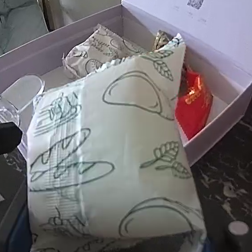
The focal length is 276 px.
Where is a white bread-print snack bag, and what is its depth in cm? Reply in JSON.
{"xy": [110, 151], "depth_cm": 8.6}
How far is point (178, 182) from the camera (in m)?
0.081
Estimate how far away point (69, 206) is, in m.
0.082
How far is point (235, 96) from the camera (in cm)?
29.2
